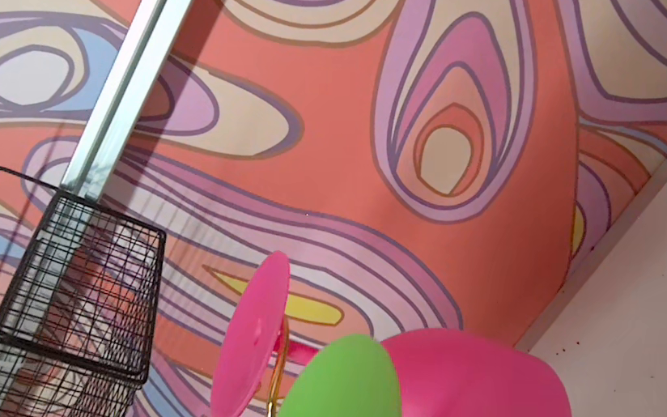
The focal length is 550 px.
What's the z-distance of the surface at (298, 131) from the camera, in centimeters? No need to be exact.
About 47 centimeters.
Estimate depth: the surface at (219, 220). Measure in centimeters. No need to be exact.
About 51 centimeters.
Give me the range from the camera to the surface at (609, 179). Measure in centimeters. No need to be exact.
About 52 centimeters.
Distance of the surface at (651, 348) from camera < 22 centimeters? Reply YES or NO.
NO.
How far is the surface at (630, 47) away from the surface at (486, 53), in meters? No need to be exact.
About 0.13 meters.
